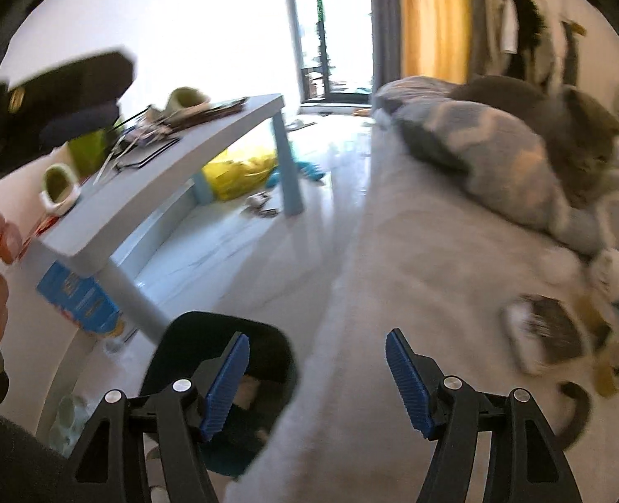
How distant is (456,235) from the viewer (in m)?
0.200

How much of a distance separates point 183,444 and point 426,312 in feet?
0.513

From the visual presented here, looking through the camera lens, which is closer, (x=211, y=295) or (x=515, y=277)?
(x=515, y=277)

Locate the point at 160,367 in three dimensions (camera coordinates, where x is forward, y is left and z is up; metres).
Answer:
(0.325, 0.239, -0.180)

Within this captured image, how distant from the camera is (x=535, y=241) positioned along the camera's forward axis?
19.8 cm

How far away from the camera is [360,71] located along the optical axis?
1.789 metres

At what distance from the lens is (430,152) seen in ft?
0.815

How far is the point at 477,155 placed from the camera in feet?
0.620

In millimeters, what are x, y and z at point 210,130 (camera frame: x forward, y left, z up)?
(489, 218, 270)

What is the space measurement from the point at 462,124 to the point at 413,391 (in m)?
0.241

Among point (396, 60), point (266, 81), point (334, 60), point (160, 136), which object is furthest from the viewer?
point (334, 60)

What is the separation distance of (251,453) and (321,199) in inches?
35.87

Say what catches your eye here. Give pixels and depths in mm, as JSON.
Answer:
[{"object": "table", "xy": [172, 169], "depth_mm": 380}]

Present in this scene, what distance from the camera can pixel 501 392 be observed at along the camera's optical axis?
0.330 feet

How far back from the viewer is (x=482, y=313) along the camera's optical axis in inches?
5.61

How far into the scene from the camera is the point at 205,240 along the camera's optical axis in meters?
0.939

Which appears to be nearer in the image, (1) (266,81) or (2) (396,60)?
(2) (396,60)

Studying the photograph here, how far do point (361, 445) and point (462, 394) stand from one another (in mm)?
77
